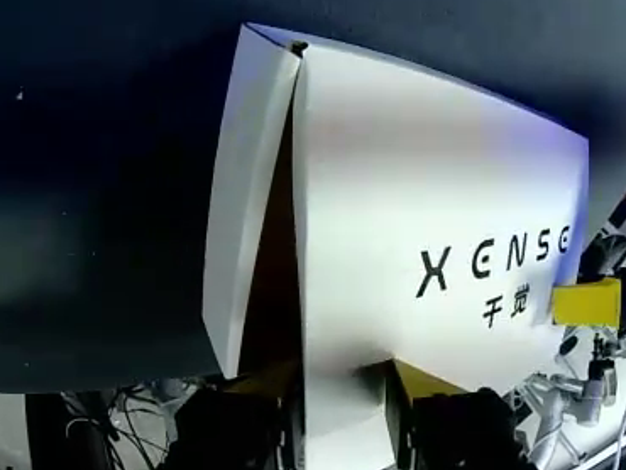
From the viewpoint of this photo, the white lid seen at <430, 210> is 10.1 cm away.
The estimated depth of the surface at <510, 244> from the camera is 13.0 cm.
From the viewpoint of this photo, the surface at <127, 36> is 8.4 cm away.
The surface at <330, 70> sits 7.6 cm from the camera.
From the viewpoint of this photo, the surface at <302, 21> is 10.4 cm away.
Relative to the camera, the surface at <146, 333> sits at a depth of 17.2 cm.
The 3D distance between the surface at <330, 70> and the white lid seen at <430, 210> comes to 5.1 cm.
